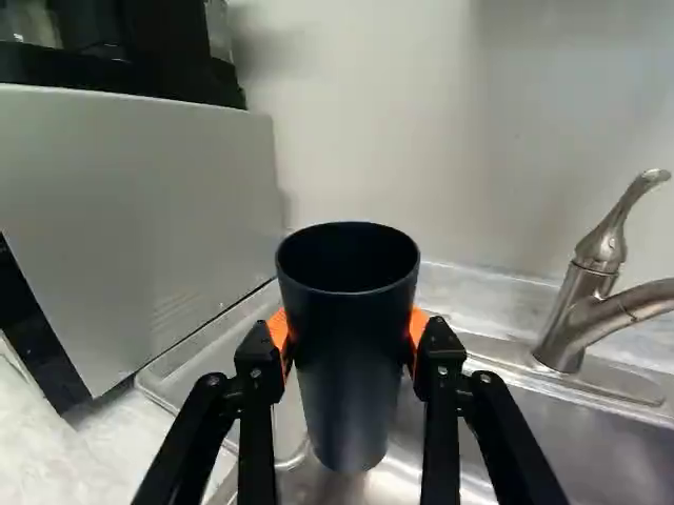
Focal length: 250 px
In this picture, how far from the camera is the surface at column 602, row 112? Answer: about 31.4 cm
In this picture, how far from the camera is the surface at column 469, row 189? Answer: about 41.0 cm
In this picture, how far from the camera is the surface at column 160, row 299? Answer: about 30.9 cm
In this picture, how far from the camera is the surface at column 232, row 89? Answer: about 38.3 cm
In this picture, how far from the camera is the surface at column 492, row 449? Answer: about 10.1 cm
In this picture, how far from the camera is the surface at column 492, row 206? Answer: about 40.6 cm
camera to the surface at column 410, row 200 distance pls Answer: about 45.3 cm
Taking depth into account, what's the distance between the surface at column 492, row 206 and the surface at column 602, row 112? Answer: about 16.9 cm
